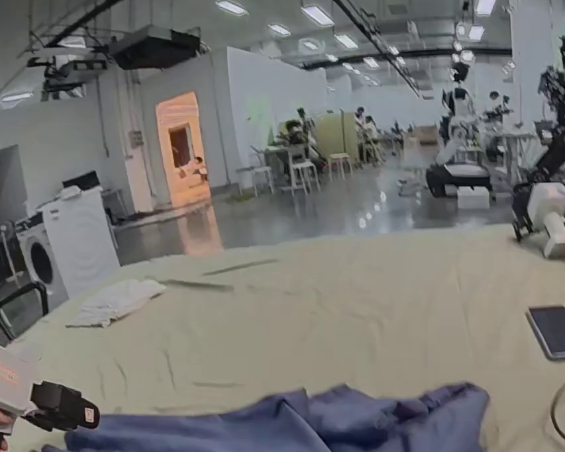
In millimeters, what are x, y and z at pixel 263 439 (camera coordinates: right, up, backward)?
(-34, -233, -382)

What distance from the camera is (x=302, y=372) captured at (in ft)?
1.685

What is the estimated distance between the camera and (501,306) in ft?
1.853

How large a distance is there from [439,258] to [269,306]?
0.417 meters

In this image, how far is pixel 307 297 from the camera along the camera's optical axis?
77.4 cm

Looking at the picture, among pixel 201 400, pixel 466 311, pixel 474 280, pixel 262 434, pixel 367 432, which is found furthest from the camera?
pixel 474 280

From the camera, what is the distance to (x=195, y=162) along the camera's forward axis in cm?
793.9

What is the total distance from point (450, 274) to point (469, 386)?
0.408 meters

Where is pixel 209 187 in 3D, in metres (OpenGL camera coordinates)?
(-1.490, 0.808, -7.786)

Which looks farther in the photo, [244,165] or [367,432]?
[244,165]

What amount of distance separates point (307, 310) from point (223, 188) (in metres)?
7.186

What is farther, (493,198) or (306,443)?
(493,198)

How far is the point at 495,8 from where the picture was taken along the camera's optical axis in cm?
603.2

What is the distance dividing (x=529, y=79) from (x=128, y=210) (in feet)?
24.910

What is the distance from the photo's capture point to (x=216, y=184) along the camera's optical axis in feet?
25.464

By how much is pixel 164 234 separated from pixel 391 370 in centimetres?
516.2

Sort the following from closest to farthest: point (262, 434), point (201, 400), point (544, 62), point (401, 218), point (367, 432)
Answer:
point (367, 432) < point (262, 434) < point (201, 400) < point (401, 218) < point (544, 62)

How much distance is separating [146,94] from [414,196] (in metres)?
6.209

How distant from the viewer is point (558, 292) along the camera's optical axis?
0.561m

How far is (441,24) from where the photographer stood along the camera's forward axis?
6.800 m

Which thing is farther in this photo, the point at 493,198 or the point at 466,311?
the point at 493,198

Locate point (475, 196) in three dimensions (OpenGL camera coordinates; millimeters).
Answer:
(1786, 357, -3293)

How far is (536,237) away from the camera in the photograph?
88.8 cm
